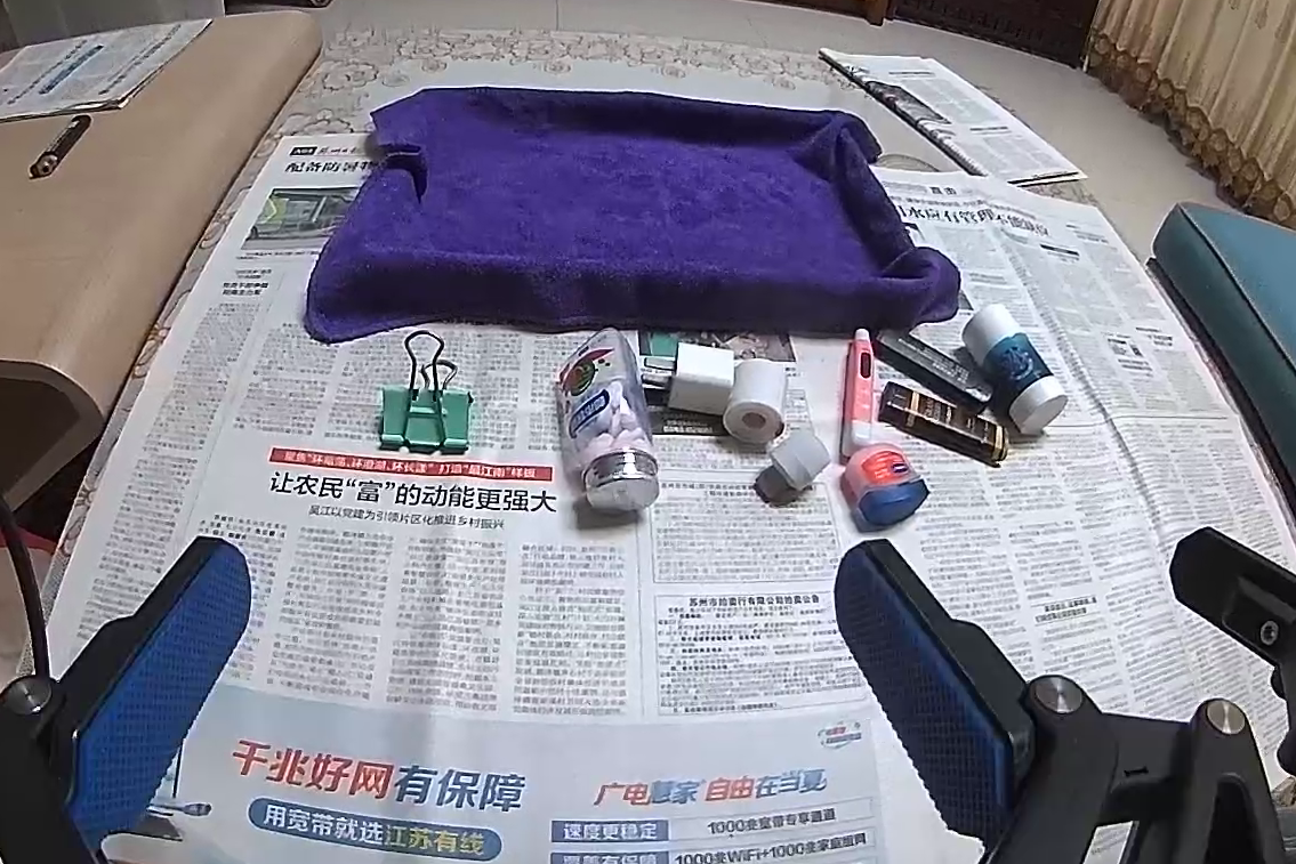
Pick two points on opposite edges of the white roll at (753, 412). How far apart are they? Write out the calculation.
Real size ≈ 4.3 cm
Edge pixels: (753, 448), (755, 359)
Size in pixels = √((755 - 753)² + (448 - 359)²) = 89 px
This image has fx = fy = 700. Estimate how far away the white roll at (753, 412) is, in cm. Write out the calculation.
Distance = focal length · real size / size in pixels = 700 · 4.3 / 89 = 33.8 cm
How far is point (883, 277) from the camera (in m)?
0.368
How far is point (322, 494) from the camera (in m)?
0.305
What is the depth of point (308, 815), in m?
0.205
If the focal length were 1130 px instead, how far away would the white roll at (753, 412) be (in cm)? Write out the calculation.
Distance = focal length · real size / size in pixels = 1130 · 4.3 / 89 = 54.6 cm
